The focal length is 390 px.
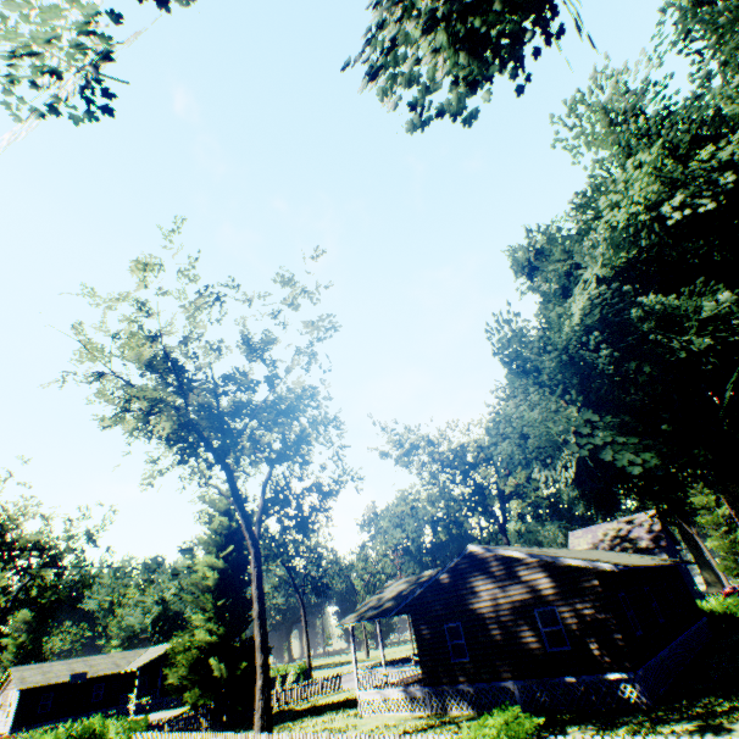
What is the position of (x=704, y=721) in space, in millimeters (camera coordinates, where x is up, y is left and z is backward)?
(-10689, -10164, -11761)

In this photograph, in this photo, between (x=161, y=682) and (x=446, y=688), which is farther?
(x=161, y=682)

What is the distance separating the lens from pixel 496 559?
1933cm

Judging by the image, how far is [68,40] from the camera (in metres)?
7.19

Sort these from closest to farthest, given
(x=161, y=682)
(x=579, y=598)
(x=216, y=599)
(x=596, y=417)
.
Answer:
(x=579, y=598), (x=596, y=417), (x=216, y=599), (x=161, y=682)

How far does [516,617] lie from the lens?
58.7 feet

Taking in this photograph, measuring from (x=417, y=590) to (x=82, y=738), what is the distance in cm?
1943

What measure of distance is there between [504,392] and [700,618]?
67.0ft

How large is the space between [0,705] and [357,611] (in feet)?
172

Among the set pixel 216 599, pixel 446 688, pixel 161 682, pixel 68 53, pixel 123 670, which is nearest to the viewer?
pixel 68 53

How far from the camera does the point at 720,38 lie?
14.7 m

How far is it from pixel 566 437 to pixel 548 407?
2122 millimetres

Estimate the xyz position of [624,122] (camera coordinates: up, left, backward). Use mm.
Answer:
(12319, -12772, -19744)

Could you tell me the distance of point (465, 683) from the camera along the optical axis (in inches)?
728

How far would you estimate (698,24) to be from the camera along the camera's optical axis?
13.4 meters

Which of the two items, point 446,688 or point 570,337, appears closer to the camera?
point 570,337

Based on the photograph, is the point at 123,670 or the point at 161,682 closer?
the point at 123,670

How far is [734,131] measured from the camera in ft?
60.8

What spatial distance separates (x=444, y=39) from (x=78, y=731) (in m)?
33.0

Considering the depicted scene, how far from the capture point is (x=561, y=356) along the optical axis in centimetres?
1664

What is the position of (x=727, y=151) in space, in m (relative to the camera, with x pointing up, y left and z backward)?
(8.40, -13.85, -15.29)

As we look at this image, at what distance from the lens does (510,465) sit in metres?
27.7

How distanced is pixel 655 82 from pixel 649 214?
7600 mm
